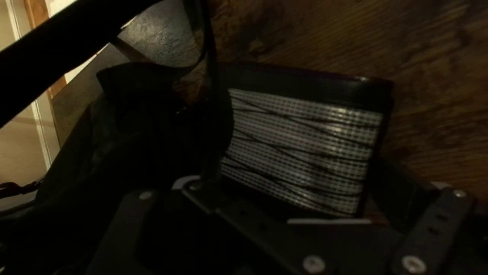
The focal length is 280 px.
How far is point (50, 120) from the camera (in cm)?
258.5
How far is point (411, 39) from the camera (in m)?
0.140
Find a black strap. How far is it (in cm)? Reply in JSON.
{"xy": [69, 46], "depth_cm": 22.4}
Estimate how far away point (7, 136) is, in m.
2.347
